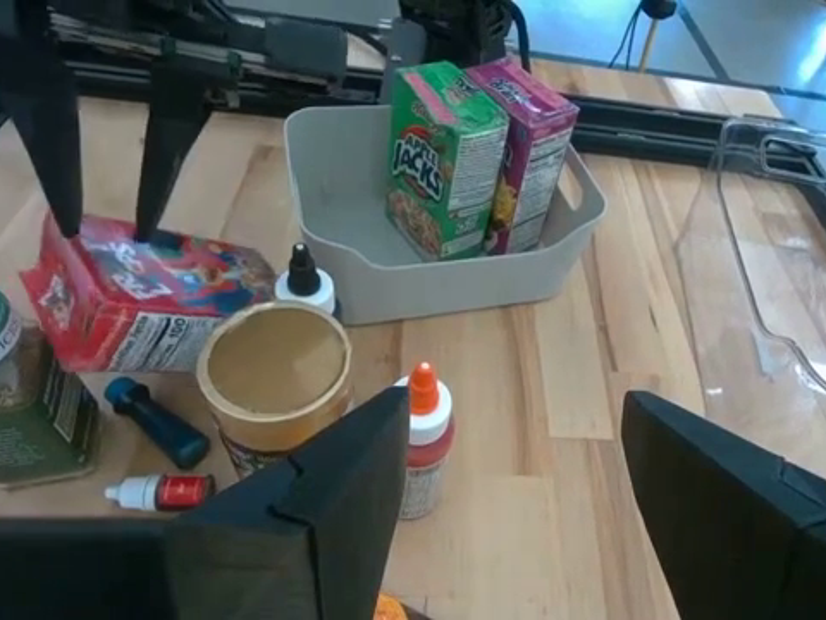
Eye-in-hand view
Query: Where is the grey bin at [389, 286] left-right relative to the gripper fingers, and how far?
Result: left 6.5 cm
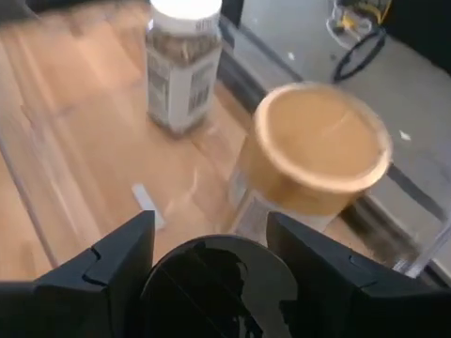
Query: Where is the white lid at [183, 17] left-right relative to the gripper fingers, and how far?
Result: left 1.3 cm
